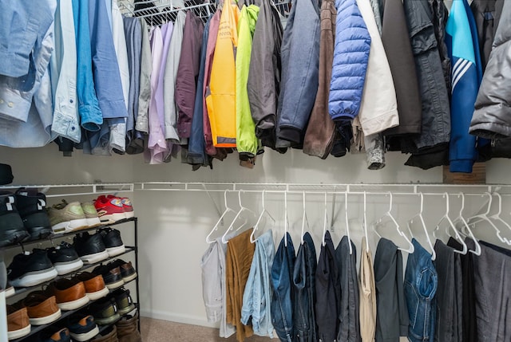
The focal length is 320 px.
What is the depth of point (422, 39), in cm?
101.4
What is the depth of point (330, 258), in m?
1.220
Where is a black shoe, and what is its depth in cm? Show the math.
Pixel: (33, 212)
Opposite edges: (23, 187), (42, 237)
Size in the image = √((42 − 23)² + (237 − 187)²) = 53 px
Physical size ≈ 19.5 cm
Distance from the camera = focal length × physical size ÷ size in the image = 320 × 19.5 ÷ 53 = 117.7 cm
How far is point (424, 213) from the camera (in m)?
1.462
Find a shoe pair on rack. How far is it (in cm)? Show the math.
Pixel: (43, 265)
Opposite edges: (7, 275), (77, 255)
Size in the image = √((77 − 7)² + (275 − 255)²) = 73 px
Physical size ≈ 26.7 cm
Distance from the camera = focal length × physical size ÷ size in the image = 320 × 26.7 ÷ 73 = 117.0 cm
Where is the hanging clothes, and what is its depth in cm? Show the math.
Pixel: (240, 88)
Opposite edges: (245, 6), (245, 161)
Size in the image = 161 − 6 = 155 px
Physical size ≈ 58.4 cm
Distance from the camera = focal length × physical size ÷ size in the image = 320 × 58.4 ÷ 155 = 120.6 cm
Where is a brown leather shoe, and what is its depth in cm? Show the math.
Pixel: (69, 293)
Opposite edges: (49, 285), (88, 302)
Size in the image = √((88 − 49)² + (302 − 285)²) = 43 px
Physical size ≈ 16.9 cm
Distance from the camera = focal length × physical size ÷ size in the image = 320 × 16.9 ÷ 43 = 125.8 cm
